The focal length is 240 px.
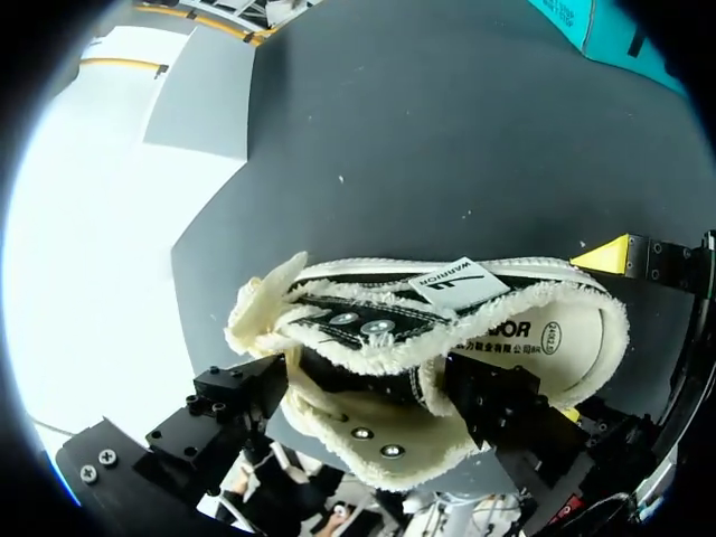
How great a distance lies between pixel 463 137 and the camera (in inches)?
5.07

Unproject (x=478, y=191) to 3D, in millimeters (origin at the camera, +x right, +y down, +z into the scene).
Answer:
(72, -52, 130)

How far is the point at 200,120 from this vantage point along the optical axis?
0.586 ft

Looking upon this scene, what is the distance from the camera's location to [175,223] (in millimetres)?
315

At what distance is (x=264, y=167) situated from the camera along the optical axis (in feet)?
0.74

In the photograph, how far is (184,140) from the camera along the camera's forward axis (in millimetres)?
163

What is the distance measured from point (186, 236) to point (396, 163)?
0.43 metres

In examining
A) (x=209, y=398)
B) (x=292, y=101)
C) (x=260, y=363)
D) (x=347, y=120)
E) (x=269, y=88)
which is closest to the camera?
(x=209, y=398)

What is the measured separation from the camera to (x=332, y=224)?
0.19 m

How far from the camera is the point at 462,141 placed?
5.11 inches

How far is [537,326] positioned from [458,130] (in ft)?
0.43

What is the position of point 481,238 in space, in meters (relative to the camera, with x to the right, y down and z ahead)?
(0.073, -0.022, 0.133)

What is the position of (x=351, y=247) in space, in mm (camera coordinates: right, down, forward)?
(-9, -20, 180)

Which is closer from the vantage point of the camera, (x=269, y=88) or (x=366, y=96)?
(x=366, y=96)

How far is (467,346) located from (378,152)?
14.5cm

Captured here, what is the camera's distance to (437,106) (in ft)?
0.44

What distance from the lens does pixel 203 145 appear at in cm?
18.4

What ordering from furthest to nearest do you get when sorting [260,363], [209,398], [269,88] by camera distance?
[269,88]
[260,363]
[209,398]

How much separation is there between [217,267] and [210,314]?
0.09 m

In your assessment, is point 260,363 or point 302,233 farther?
point 302,233

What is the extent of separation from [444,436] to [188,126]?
0.34 meters

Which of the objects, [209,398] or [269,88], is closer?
[209,398]

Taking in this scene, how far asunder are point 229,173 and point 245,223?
2.96 inches
